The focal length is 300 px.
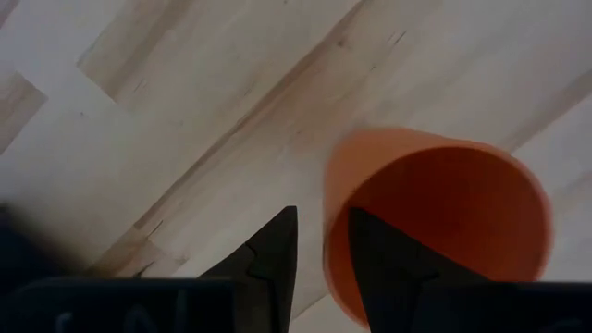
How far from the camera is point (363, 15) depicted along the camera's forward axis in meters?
0.169

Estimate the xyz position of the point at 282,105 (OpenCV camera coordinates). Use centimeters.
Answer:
(-1.0, -3.9, 18.4)

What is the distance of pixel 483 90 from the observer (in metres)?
0.183

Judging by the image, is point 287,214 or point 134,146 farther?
point 134,146

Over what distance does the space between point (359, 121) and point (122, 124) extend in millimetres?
149

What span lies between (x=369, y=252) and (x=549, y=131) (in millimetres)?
187

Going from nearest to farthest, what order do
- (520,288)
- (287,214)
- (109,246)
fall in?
(520,288) < (287,214) < (109,246)

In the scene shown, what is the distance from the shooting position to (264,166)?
0.196 meters

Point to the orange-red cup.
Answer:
(435, 222)

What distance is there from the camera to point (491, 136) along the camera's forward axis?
191mm

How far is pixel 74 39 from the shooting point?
0.172 meters

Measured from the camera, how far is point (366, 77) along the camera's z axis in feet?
0.589

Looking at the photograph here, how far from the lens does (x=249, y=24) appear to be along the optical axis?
0.559 feet

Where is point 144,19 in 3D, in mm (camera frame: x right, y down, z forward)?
(-88, -86, 170)

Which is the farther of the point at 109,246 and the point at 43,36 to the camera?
the point at 109,246

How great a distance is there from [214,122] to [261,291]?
15.3 centimetres

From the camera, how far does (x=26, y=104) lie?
18.3 centimetres

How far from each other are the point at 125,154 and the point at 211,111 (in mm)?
65
